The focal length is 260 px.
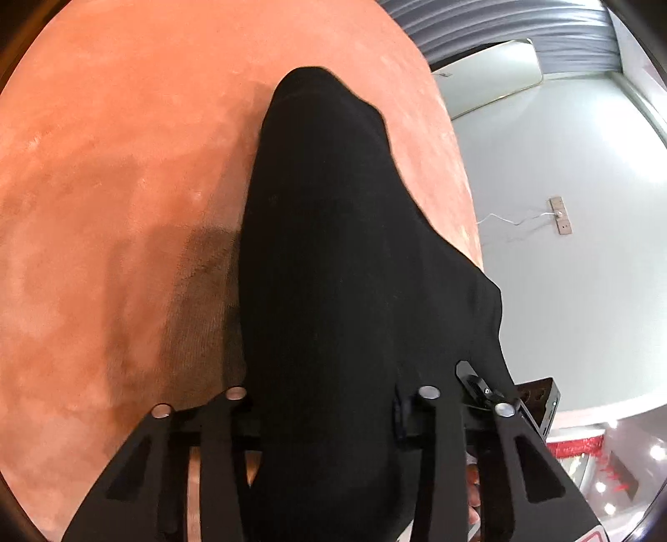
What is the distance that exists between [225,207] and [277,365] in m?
0.083

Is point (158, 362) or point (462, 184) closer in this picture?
point (158, 362)

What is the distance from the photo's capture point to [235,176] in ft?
0.400

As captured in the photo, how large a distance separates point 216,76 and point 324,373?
0.181m

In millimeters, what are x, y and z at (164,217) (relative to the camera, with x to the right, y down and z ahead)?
(-73, -27, 90)

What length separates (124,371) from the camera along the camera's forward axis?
0.221 feet

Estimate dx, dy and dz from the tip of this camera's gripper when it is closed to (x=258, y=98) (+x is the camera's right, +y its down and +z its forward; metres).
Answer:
(-0.053, -0.159, 0.009)

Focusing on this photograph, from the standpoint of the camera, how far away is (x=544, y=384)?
21.6 cm

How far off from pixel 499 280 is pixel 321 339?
142.6 cm

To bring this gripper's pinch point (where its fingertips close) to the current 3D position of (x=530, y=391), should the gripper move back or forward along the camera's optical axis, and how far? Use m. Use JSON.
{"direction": "forward", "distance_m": 0.100}

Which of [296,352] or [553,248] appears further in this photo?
[553,248]

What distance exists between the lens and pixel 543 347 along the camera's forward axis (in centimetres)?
92.6

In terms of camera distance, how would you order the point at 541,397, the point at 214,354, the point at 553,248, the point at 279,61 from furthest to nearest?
the point at 553,248
the point at 541,397
the point at 279,61
the point at 214,354

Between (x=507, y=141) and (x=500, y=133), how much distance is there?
0.327ft

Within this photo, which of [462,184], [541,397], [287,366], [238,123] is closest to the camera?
[287,366]

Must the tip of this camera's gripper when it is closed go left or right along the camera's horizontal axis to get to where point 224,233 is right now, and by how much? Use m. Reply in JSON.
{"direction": "left", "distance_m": 0.052}

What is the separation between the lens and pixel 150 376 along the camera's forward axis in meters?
0.075

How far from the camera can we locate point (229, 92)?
12.2cm

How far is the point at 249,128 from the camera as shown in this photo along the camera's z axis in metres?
0.132

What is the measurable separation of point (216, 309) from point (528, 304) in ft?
4.588

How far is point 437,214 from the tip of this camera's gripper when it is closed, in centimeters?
31.1

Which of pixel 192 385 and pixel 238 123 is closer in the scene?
pixel 192 385

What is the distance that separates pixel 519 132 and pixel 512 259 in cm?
93.9

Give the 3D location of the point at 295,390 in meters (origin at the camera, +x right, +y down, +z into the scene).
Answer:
(-0.011, 0.031, 0.067)

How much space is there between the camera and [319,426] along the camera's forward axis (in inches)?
2.33

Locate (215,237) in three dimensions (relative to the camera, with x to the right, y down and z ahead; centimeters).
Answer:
(-5.5, -2.0, 10.9)

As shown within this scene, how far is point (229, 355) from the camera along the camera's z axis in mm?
105
